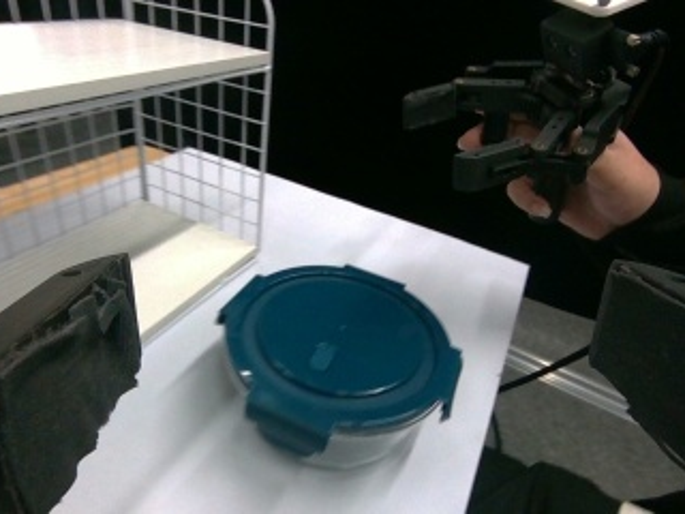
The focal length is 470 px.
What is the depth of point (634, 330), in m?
0.078
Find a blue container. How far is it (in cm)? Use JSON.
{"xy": [339, 343], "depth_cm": 28.8}
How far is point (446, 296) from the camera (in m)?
0.458
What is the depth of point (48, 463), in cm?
6.5
